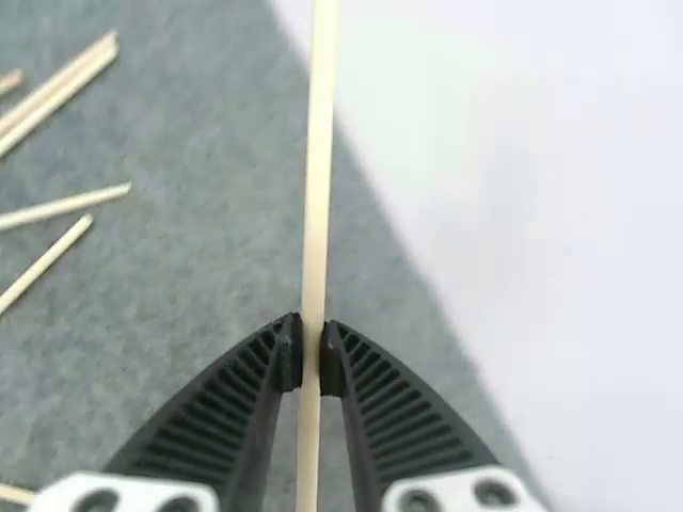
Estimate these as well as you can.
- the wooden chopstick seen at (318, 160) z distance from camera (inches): 5.1
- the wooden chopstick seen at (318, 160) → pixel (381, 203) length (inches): 11.7
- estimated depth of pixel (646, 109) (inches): 10.6
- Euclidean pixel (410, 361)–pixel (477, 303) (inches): 3.1
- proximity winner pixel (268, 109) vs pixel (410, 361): pixel (268, 109)
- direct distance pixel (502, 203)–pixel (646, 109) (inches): 4.4
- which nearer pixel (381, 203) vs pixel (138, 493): pixel (138, 493)
